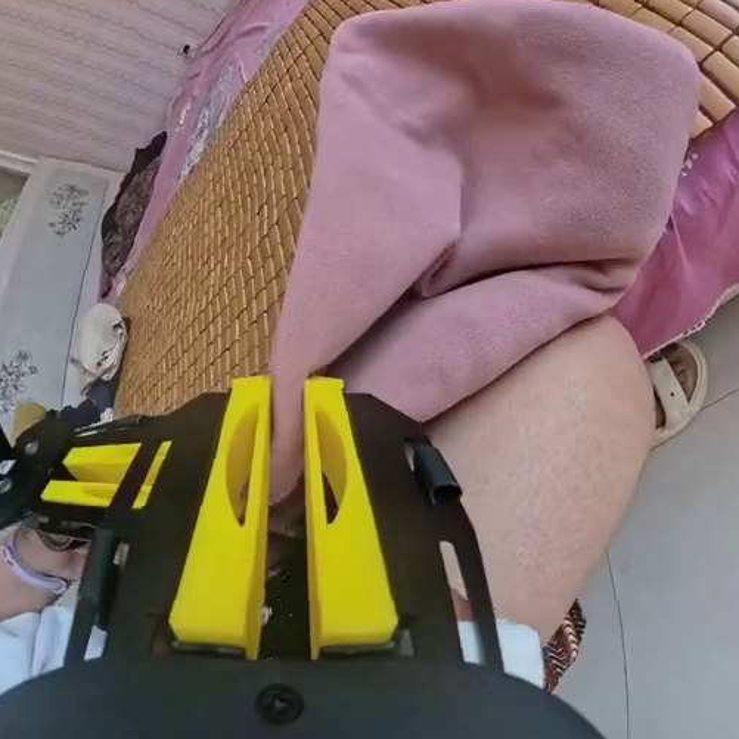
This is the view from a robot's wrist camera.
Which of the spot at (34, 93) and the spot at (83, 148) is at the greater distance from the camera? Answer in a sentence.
That's the spot at (83, 148).

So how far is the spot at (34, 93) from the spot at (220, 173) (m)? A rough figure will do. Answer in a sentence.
That's roughly 1.6 m.

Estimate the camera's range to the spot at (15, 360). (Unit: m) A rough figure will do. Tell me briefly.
Approximately 1.1 m.

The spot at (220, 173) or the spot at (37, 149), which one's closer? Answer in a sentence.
It's the spot at (220, 173).

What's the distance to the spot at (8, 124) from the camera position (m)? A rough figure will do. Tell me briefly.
1.3 m or so.

